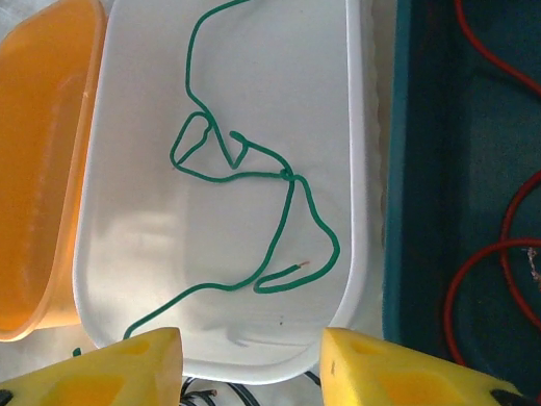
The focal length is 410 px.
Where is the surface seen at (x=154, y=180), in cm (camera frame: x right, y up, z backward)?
(-7.6, 1.5, -26.5)

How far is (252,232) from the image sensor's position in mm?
239

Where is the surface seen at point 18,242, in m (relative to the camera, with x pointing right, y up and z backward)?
(-0.222, -0.034, -0.347)

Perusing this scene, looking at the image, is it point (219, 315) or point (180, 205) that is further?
point (180, 205)

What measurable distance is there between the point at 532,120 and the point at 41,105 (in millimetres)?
384

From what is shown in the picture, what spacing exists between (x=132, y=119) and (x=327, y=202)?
13.4 centimetres

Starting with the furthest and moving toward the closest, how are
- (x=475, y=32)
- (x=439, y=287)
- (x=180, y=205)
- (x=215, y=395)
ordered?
(x=180, y=205) → (x=215, y=395) → (x=475, y=32) → (x=439, y=287)

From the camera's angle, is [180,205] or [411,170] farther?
[180,205]

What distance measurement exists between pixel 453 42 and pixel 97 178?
0.199 meters

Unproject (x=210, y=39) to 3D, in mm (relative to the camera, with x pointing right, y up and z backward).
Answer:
(-42, 116, -283)

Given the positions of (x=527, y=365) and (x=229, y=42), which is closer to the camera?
(x=527, y=365)

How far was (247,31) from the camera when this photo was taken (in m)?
0.273

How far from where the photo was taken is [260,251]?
0.234 meters

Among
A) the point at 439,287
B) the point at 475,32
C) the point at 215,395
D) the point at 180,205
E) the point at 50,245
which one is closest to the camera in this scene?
the point at 439,287

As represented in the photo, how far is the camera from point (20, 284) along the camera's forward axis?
1.106 feet

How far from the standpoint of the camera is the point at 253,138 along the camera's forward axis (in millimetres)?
253

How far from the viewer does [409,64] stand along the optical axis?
5.77 inches

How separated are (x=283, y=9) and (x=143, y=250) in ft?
0.581

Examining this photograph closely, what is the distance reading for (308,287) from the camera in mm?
214

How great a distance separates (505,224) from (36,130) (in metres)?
0.377

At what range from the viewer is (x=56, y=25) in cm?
31.4

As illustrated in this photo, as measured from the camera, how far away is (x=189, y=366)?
0.547 feet

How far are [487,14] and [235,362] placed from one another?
0.637 ft
